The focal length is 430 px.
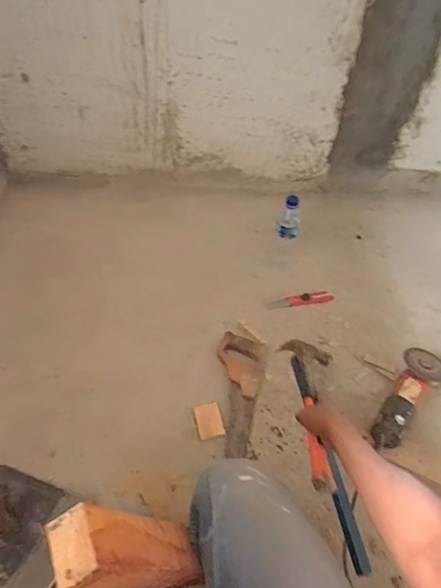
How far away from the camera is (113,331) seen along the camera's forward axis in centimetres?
105.3

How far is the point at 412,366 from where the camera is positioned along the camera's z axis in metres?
0.944

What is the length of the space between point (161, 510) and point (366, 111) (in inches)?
46.63

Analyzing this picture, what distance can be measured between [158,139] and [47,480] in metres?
0.953

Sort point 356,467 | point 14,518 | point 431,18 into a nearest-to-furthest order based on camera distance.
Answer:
point 356,467, point 14,518, point 431,18

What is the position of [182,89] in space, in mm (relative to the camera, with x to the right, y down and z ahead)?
(-105, -562, 1175)

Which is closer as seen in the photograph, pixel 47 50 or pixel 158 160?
pixel 47 50

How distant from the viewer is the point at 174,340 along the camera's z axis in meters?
1.043

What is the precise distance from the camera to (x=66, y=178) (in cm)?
141.9

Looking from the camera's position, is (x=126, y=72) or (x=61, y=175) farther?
(x=61, y=175)

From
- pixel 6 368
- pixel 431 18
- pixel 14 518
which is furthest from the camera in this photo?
pixel 431 18

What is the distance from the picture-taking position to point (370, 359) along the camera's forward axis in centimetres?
102.5

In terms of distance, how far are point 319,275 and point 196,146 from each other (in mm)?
543

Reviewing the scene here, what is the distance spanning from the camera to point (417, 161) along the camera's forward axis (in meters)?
1.358

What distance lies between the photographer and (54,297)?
43.40 inches

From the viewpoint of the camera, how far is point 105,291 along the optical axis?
3.733 feet

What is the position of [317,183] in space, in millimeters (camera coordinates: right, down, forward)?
(316, -362, 1398)

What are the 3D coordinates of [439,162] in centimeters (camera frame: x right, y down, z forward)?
(69.5, -41.7, 135.6)

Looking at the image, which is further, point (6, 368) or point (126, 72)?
point (126, 72)

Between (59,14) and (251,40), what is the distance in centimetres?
47.3

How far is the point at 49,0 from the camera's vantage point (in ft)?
3.338

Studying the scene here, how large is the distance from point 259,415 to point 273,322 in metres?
0.271

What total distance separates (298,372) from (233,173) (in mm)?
778
